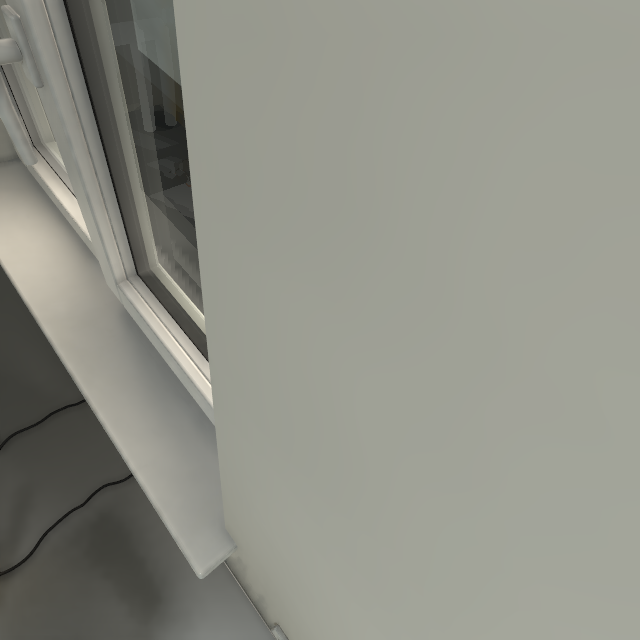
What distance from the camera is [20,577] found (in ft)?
2.652

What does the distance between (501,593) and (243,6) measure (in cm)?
16.8

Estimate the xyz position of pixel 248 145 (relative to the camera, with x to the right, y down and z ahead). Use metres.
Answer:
(-0.019, -0.047, 0.118)

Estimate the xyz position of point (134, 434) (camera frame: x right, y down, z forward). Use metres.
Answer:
(-0.283, 0.174, 0.667)

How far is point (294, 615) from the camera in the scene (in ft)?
1.628

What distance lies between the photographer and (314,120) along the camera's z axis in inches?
3.72

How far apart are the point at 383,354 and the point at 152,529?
3.098 ft

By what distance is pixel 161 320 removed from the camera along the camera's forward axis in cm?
67.9

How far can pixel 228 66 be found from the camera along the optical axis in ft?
0.355

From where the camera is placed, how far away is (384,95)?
7.8cm

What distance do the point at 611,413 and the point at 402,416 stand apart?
5.8cm

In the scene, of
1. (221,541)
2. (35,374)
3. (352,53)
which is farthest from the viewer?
(35,374)

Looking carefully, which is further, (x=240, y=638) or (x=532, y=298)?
(x=240, y=638)

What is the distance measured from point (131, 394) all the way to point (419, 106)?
2.375 ft

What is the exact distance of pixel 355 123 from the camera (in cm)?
8.6

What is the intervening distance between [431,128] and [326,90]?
0.086 feet

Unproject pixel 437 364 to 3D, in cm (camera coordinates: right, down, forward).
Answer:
(2.7, 1.0, 10.2)

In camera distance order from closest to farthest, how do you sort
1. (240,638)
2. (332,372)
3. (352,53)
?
1. (352,53)
2. (332,372)
3. (240,638)

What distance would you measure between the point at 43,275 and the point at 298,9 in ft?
2.931

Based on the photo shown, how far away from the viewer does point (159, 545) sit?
87.2 cm

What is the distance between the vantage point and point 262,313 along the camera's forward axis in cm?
16.4

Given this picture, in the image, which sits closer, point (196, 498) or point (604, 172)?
point (604, 172)

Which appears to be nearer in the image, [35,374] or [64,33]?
[64,33]
